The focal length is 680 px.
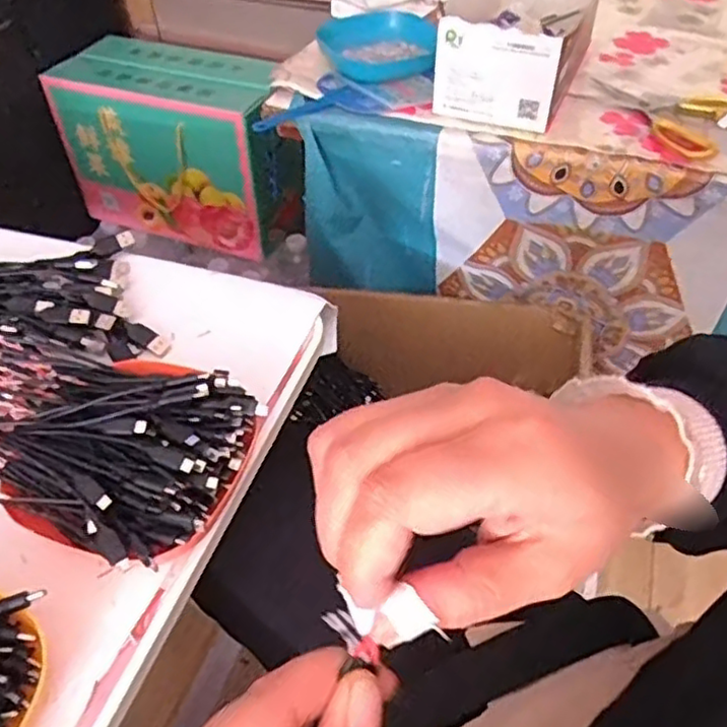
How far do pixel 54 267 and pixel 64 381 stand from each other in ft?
0.498

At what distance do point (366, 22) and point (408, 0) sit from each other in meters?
0.072

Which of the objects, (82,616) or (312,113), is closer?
(82,616)

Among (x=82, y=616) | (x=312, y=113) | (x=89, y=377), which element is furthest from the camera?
(x=312, y=113)

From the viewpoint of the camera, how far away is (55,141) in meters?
1.008

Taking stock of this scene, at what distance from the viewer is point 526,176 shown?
682 mm

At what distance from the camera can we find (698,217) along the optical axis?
2.155ft

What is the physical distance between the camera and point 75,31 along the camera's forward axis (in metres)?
0.972

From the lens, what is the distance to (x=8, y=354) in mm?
441

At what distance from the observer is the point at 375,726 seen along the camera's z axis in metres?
0.190

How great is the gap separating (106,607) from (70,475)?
0.249 feet

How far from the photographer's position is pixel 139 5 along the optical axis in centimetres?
100.2

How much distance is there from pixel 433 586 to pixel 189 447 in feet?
0.726

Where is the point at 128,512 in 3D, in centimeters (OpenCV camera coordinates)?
(-12.8, 8.1, 37.1)

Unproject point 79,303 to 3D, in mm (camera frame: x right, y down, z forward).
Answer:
(-214, -46, 512)

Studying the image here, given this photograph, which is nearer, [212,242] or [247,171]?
[247,171]

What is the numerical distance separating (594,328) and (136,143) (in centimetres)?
66.3

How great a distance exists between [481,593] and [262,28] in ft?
3.093

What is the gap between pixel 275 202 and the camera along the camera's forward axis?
40.73 inches

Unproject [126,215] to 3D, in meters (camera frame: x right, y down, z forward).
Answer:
(-0.374, -0.233, 1.071)

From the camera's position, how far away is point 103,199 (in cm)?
106.2

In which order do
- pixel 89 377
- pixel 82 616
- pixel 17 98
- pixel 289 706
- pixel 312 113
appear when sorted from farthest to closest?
pixel 17 98 → pixel 312 113 → pixel 89 377 → pixel 82 616 → pixel 289 706

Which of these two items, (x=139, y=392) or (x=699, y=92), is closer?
(x=139, y=392)
